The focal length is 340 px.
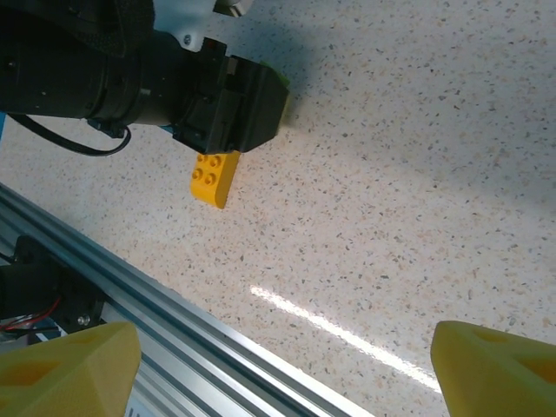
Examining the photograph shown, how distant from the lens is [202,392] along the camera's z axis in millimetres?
319

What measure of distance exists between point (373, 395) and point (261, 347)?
9.8 centimetres

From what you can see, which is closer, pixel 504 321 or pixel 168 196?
pixel 504 321

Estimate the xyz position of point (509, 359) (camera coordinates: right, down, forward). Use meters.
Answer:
(0.046, 0.030, 0.067)

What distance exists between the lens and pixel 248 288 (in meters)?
0.30

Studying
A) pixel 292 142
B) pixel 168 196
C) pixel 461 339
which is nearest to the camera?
pixel 461 339

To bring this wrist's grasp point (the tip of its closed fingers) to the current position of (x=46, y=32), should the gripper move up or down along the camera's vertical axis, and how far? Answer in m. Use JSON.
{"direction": "up", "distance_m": 0.109}

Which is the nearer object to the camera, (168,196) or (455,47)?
(455,47)

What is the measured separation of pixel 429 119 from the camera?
0.23m

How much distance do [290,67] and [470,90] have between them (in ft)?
0.46

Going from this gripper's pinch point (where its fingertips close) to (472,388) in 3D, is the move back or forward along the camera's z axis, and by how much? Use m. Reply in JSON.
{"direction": "back", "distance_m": 0.018}

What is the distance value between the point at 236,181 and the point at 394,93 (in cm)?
15.1

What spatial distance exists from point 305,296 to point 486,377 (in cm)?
20.8

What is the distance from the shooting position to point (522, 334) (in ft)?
0.67

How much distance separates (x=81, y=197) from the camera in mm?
427

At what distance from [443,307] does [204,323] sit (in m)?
0.21

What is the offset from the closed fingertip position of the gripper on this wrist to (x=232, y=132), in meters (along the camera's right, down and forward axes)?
(-0.033, -0.089, 0.139)

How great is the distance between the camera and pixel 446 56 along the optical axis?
0.23 m

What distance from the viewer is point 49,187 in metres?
0.47

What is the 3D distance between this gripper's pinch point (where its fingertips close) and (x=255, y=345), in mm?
219

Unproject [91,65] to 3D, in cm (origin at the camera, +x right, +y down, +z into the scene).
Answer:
(-8.8, -6.9, 15.8)

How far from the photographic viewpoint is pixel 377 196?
0.25 meters

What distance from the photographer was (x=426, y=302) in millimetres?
230

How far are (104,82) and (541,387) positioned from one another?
0.19 meters

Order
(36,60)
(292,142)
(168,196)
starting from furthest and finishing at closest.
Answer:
1. (168,196)
2. (292,142)
3. (36,60)

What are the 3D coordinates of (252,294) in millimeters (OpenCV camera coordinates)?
(-24, 72, 297)

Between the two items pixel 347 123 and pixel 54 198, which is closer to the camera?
pixel 347 123
